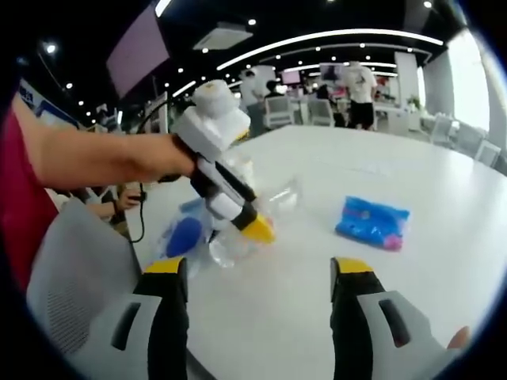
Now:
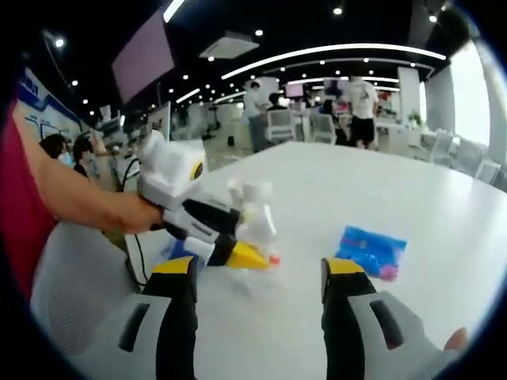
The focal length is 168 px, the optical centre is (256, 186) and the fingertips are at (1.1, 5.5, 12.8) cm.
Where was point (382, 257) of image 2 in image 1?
[385, 228]
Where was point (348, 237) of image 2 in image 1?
[349, 207]
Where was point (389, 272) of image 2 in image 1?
[393, 243]
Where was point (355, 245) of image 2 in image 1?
[357, 215]
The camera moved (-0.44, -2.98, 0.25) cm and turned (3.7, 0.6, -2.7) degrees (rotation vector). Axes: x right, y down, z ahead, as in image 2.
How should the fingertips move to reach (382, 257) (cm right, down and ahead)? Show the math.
Same point in image 1: (385, 228)
Lens distortion: too large to triangulate
Depth ≈ 21.4 cm
Right of the camera ≈ 22.0 cm
Down from the camera ≈ 12.4 cm
Offset = (right, down, depth) - fingertips = (22.0, 12.4, 21.4) - (1.1, 5.5, 12.8) = (20.9, 6.9, 8.6) cm
Is that point where the fingertips would close? no
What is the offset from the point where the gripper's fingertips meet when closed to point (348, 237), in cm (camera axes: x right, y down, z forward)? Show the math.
Same point in image 1: (349, 207)
Lens distortion: too large to triangulate
Depth ≈ 26.5 cm
Right of the camera ≈ 16.7 cm
Down from the camera ≈ 9.2 cm
Offset = (right, down, depth) - fingertips = (16.7, 9.2, 26.5) - (1.1, 5.5, 12.8) = (15.6, 3.7, 13.7) cm
Is that point where the fingertips would close? no
